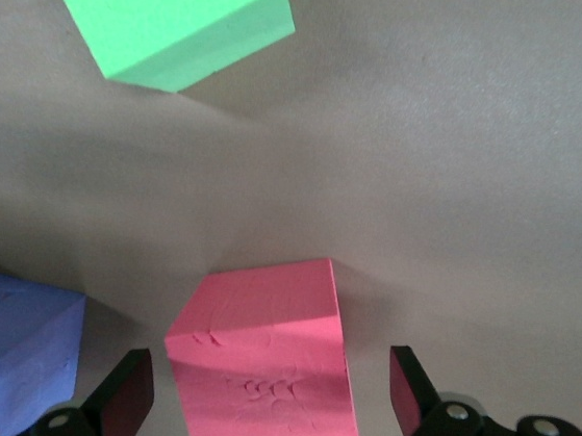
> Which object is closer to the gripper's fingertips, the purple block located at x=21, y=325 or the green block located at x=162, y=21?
The purple block.
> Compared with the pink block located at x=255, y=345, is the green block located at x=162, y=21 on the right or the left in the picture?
Left.
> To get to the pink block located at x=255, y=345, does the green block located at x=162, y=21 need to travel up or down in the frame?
Down.
